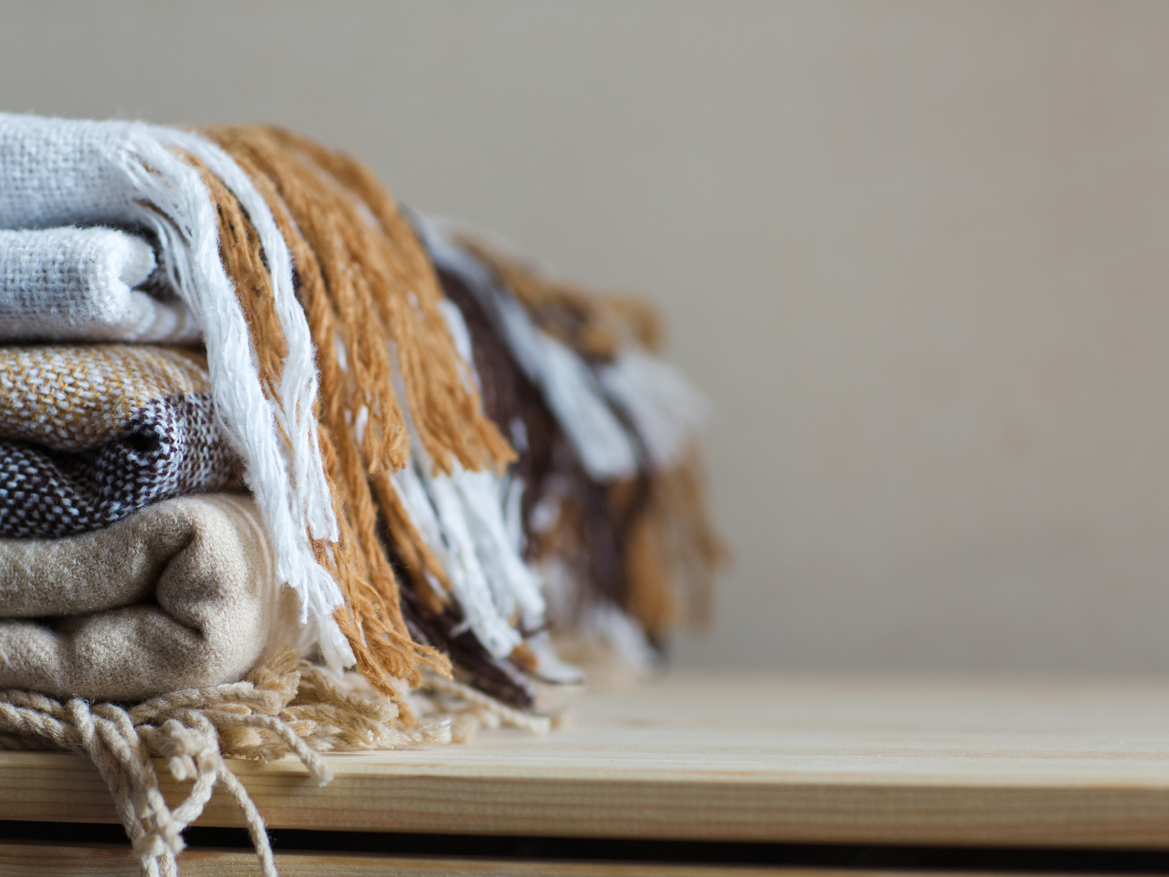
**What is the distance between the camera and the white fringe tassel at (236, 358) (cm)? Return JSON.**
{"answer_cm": 25}

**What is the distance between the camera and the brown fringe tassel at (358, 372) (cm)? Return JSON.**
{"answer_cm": 26}

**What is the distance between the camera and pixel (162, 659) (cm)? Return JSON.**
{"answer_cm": 24}

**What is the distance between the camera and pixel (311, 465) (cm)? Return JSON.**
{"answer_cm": 25}

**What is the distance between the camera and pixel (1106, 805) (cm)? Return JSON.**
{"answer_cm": 22}

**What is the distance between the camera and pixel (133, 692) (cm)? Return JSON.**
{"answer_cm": 24}

